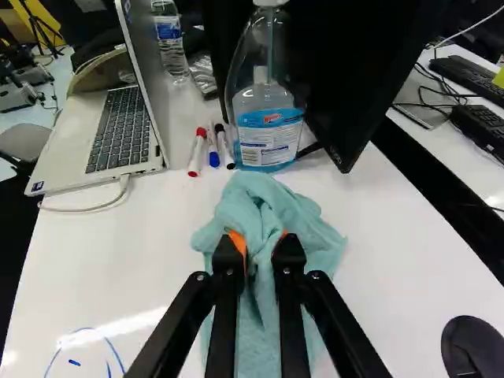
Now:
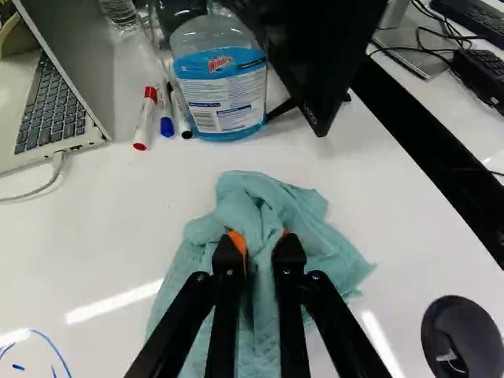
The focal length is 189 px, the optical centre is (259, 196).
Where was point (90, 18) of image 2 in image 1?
[159, 73]
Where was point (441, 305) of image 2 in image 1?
[456, 325]
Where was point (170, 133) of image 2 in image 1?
[216, 164]
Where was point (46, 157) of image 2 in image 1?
[113, 177]
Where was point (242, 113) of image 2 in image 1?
[281, 151]
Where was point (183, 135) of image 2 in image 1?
[228, 166]
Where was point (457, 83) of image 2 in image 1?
[456, 132]
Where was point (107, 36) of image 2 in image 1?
[165, 84]
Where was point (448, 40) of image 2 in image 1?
[447, 97]
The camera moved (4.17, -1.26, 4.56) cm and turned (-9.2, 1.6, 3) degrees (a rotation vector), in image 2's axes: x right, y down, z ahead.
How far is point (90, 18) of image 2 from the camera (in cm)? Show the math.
In image 1: (159, 73)
Lens distortion: too large to triangulate
Depth ≈ 28.3 cm
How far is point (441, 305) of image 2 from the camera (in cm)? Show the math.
In image 1: (456, 325)
Lens distortion: too large to triangulate
Depth ≈ 19.1 cm
